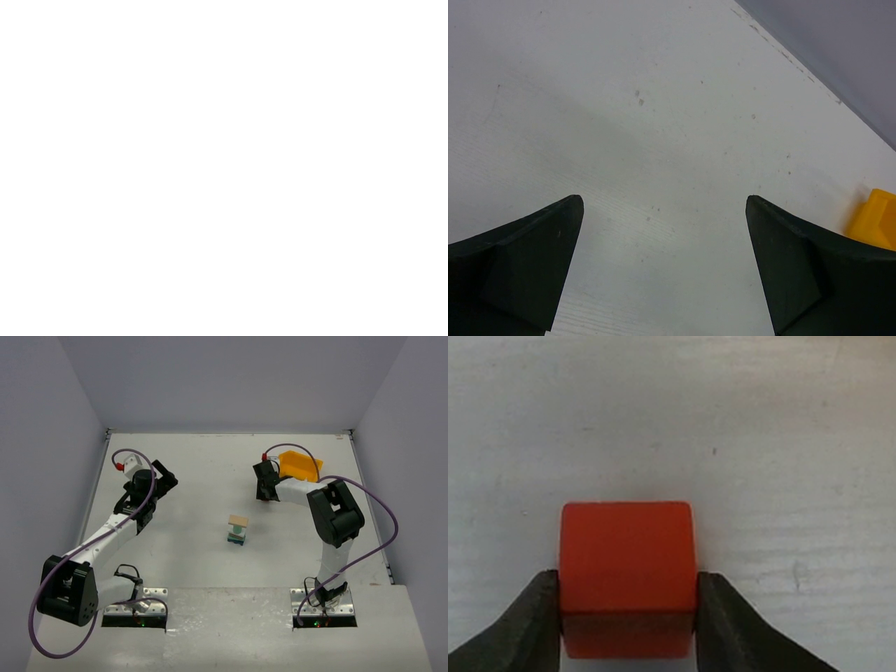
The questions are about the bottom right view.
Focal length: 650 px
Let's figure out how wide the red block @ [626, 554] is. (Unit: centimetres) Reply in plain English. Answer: 3 centimetres or so.
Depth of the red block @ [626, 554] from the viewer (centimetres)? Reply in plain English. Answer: About 14 centimetres from the camera.
